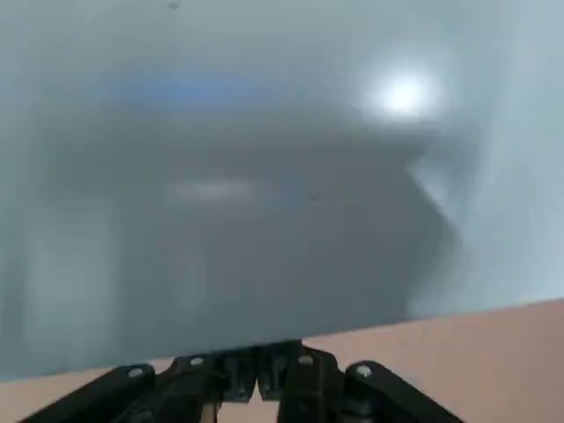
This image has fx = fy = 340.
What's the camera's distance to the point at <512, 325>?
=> 0.408 m
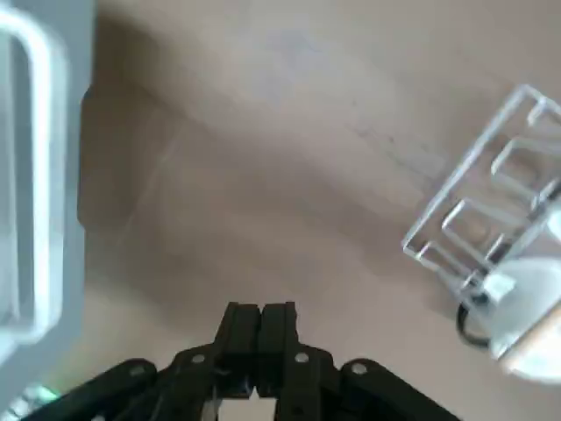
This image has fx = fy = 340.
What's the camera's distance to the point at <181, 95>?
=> 0.392 m
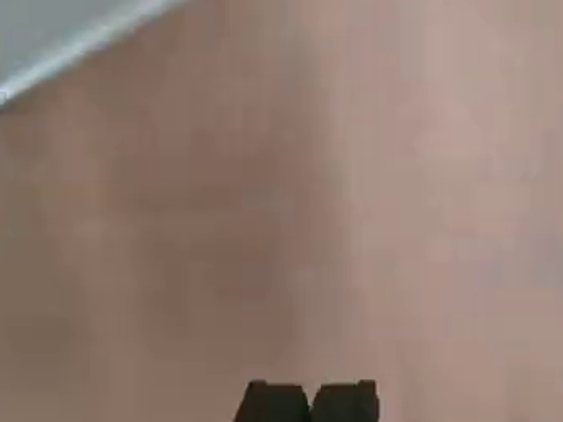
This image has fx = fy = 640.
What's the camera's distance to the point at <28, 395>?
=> 0.486 m
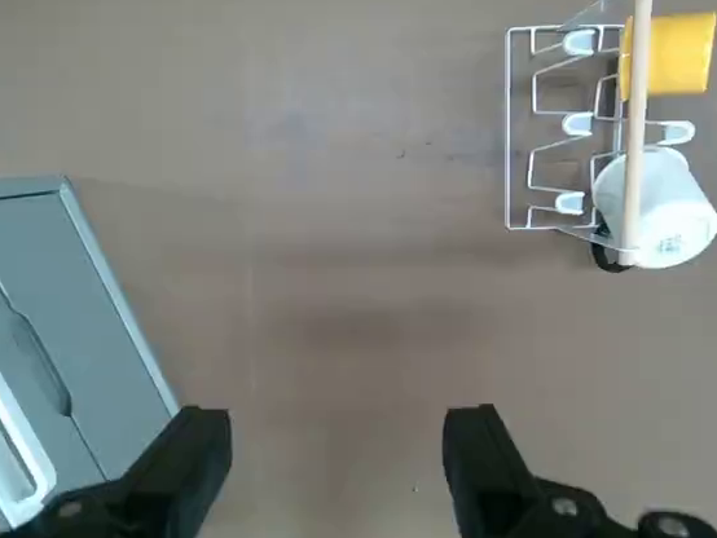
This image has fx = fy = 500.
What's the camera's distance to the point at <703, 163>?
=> 0.580 m
